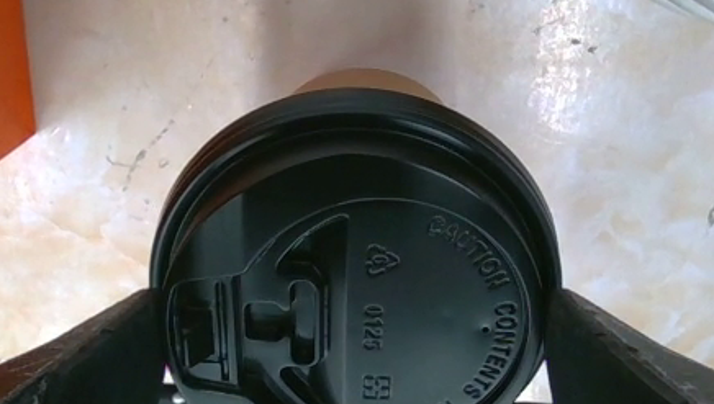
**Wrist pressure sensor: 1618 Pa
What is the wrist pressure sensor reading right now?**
The wrist pressure sensor reads 1618 Pa.

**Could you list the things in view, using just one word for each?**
Cup, lid, gripper, surface

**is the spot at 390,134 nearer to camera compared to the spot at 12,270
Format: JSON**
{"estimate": true}

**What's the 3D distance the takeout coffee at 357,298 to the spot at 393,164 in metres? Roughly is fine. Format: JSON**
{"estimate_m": 0.03}

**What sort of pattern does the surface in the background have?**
Pale, marble-like mottling

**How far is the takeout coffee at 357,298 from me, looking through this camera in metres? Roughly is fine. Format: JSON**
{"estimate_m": 0.13}

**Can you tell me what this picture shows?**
A disposable cup with a black plastic lid is seen from above between dark gripper fingers, over a pale marbled surface with an orange object at the upper left.

